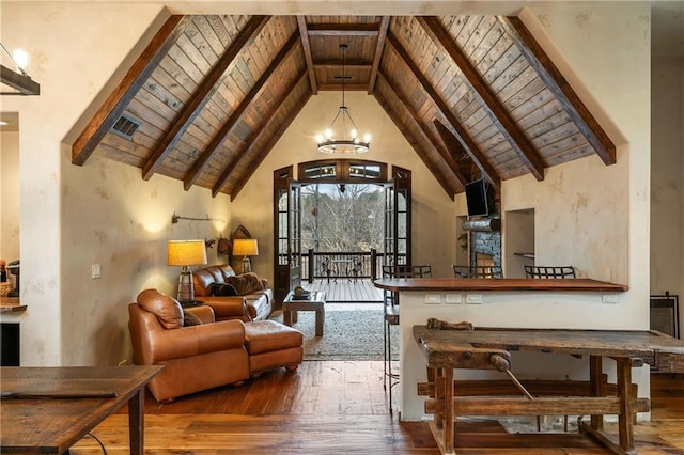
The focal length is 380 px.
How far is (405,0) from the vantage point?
103 inches

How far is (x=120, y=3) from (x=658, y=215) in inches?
205

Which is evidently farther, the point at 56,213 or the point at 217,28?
the point at 217,28

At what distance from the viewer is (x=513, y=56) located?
3422 millimetres

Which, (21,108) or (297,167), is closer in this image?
(21,108)

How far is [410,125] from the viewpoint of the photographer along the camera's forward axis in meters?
7.11

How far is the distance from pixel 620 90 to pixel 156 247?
5052 mm

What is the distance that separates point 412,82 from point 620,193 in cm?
341

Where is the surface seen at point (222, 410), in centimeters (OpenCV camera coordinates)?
(-96, 148, 310)

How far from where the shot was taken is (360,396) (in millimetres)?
3383

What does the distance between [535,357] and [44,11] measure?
465cm

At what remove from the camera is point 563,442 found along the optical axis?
268 centimetres

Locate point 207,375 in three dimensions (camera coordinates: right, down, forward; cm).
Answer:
(-118, 130, 338)

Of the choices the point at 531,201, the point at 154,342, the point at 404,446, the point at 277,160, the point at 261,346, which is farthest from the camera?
the point at 277,160

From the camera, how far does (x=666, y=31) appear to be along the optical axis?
334cm

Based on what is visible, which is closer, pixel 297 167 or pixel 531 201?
pixel 531 201

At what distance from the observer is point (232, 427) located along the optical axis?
9.27 ft

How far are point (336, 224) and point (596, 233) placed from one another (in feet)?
30.4

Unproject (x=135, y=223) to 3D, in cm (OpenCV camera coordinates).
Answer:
(-234, -4, 434)

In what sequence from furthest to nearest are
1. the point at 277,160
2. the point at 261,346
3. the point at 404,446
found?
1. the point at 277,160
2. the point at 261,346
3. the point at 404,446

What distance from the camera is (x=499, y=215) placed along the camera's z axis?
5.96 m

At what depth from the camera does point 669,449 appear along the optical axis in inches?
101

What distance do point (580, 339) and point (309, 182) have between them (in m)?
5.84
